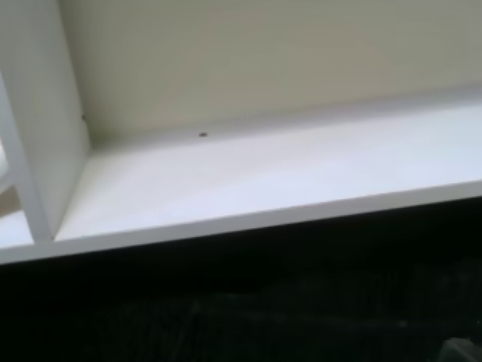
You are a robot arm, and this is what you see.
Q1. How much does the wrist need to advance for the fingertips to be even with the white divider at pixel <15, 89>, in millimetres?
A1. The white divider at pixel <15, 89>: 209 mm.

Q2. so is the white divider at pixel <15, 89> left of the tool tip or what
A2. Yes.

